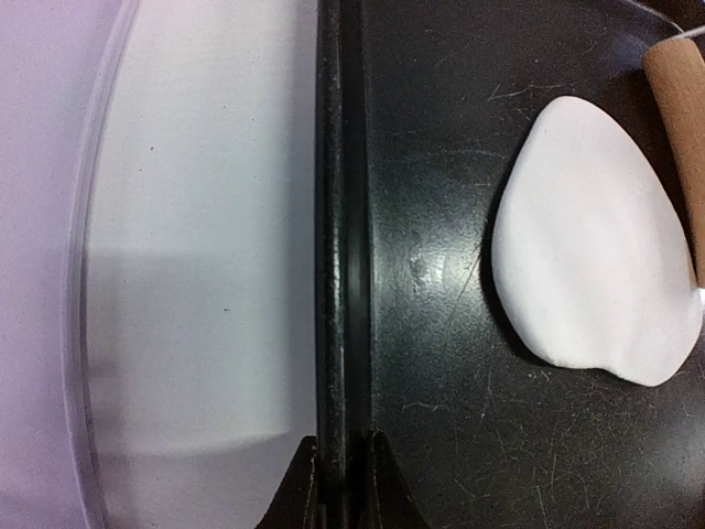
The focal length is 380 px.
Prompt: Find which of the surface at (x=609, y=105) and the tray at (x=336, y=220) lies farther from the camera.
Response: The surface at (x=609, y=105).

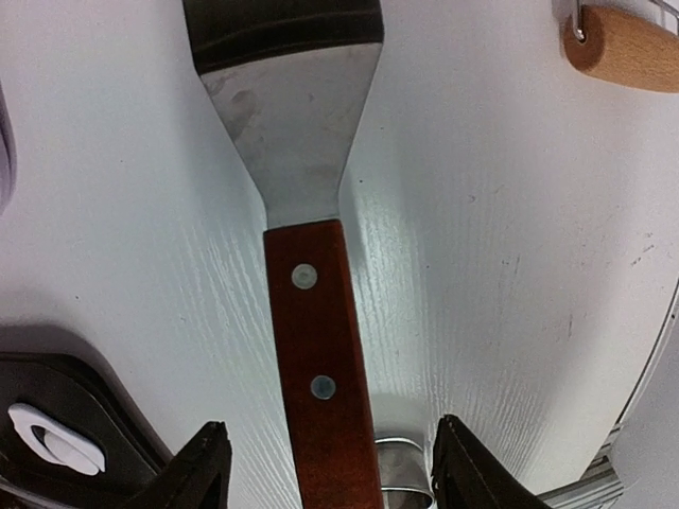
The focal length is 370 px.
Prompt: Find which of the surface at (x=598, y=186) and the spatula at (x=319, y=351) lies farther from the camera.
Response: The surface at (x=598, y=186).

